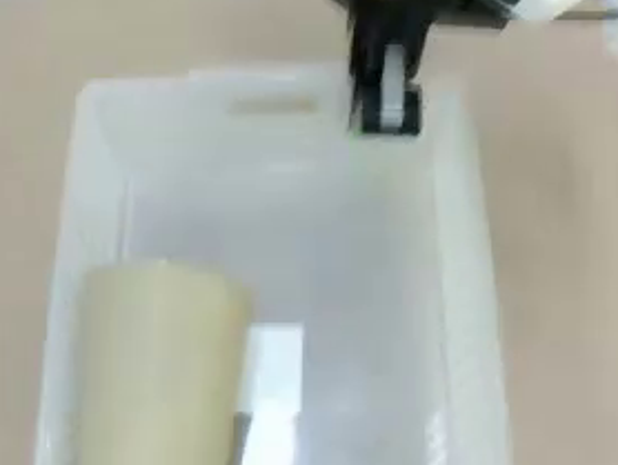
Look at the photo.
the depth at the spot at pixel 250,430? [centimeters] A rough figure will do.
It's about 42 cm away.
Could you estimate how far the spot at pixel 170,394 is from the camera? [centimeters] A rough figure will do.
Maybe 34 cm.
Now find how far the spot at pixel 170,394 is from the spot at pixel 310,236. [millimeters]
My estimate is 167 mm.
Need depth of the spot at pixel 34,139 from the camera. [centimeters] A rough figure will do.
I'd estimate 52 cm.
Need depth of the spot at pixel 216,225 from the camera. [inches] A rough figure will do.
19 in or so.
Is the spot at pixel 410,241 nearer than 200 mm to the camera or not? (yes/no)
No.
